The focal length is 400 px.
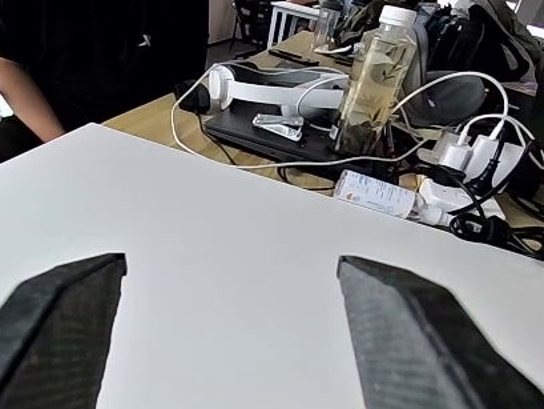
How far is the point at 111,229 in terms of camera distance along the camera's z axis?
13.87 inches

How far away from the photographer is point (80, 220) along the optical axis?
354 millimetres

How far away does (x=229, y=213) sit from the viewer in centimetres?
42.9

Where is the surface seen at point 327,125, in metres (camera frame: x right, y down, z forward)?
(0.086, -0.122, 0.668)

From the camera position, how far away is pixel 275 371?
10.13 inches

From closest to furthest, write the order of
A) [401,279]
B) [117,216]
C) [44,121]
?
1. [401,279]
2. [117,216]
3. [44,121]

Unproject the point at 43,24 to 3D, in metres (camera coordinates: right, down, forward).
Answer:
(-0.492, -0.383, 0.879)

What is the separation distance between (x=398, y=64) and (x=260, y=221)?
0.28m

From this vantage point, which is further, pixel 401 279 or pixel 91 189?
pixel 91 189

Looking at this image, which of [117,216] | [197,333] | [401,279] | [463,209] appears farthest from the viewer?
[463,209]

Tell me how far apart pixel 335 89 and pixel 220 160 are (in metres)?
0.23

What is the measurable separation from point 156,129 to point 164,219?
26.4 cm

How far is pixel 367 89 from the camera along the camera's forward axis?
0.56 meters

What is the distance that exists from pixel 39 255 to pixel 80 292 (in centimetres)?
27.5

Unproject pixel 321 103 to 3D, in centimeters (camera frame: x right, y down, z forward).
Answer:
(7.3, -15.1, 64.7)

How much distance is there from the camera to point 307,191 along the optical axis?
20.61 inches

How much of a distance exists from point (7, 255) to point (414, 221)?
43.6 centimetres

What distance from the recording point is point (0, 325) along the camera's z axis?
5.7 cm

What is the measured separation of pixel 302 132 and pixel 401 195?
201 millimetres

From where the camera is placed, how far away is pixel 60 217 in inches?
13.82

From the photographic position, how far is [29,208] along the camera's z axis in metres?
0.35

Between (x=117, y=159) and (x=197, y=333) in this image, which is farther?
(x=117, y=159)

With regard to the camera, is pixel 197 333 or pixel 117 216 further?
pixel 117 216
